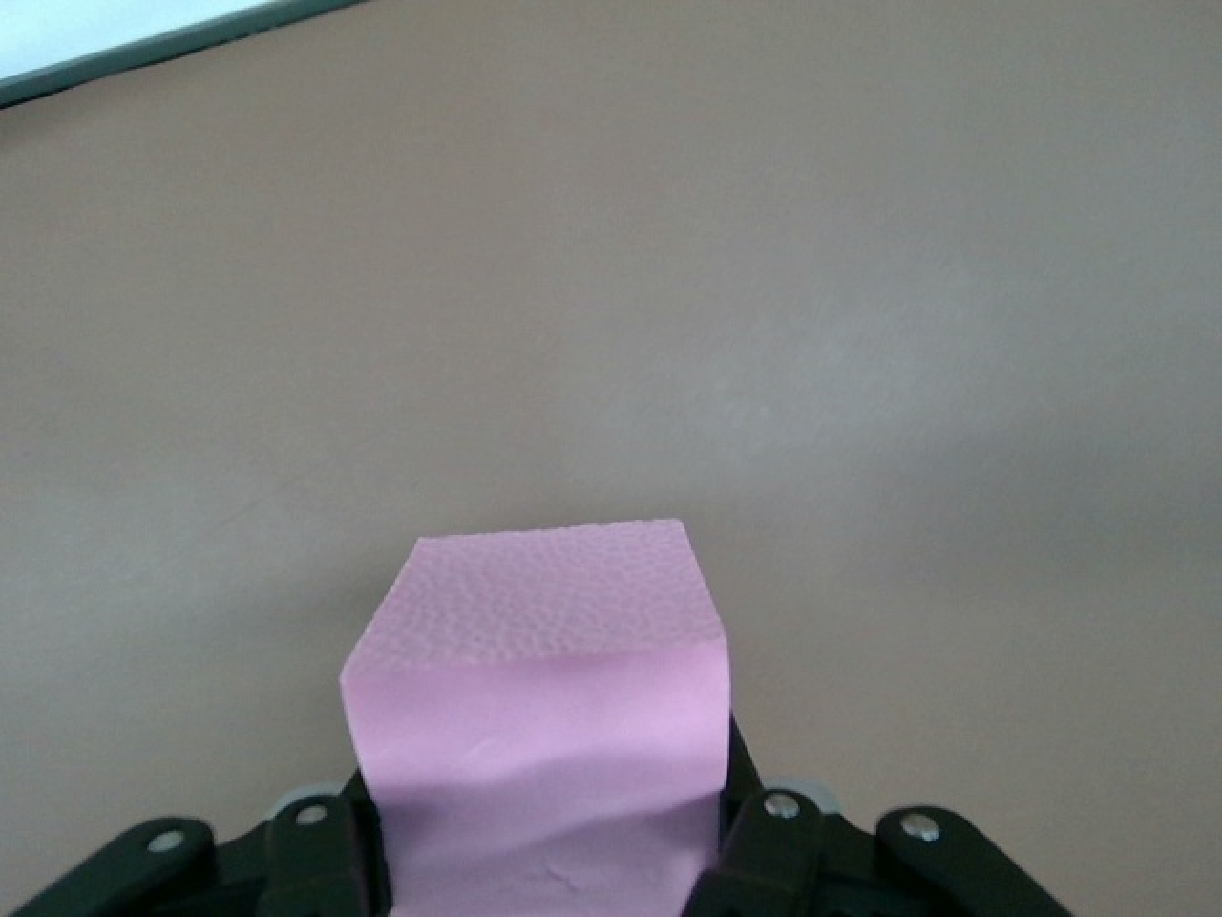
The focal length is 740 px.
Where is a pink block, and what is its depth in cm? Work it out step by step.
Pixel: (537, 677)
Opposite edges: (348, 718), (728, 718)
Size in pixels = 728 - 348 = 380 px
True size ≈ 5.7 cm
Depth = focal length · true size / size in pixels = 740 · 5.7 / 380 = 11.1 cm
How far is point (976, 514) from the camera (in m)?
0.358
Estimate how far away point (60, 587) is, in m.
0.395
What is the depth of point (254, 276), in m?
0.383
